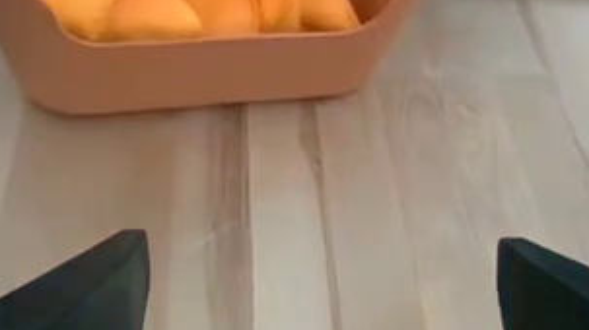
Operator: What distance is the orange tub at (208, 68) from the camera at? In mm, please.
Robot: 360 millimetres
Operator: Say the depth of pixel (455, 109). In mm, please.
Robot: 445 millimetres
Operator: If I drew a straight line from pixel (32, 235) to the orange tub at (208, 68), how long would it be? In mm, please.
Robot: 134 millimetres
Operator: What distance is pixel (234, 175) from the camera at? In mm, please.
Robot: 378 millimetres
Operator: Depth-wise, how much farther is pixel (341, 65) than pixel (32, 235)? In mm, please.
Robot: 55 millimetres
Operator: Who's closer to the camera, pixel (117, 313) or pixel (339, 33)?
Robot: pixel (117, 313)
